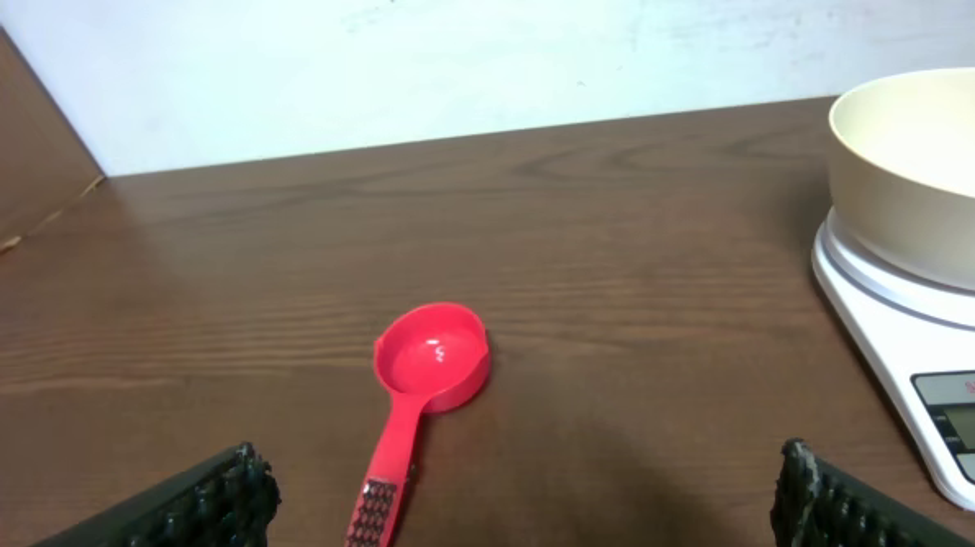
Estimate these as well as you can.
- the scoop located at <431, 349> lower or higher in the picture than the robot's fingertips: higher
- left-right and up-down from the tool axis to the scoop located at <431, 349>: 2.3in to the left, 4.0in down
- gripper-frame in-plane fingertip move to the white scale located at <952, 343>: 8.4in to the right, 2.6in down
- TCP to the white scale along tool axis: 6.2in
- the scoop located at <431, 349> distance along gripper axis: 8.1in
